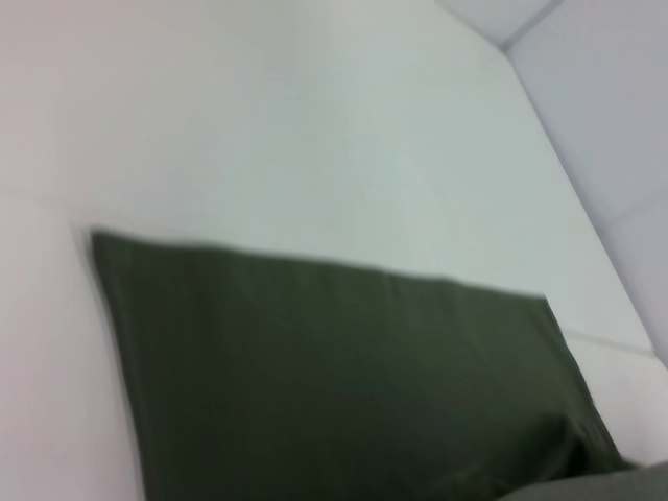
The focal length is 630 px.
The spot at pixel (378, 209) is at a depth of 58 centimeters.
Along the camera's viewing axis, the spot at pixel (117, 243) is 36 centimeters out.
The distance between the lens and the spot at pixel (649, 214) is 94 centimeters.
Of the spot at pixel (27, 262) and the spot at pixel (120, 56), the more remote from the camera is the spot at pixel (120, 56).
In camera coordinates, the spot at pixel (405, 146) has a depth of 69 centimeters.
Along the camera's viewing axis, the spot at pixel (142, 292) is 36 centimeters out.
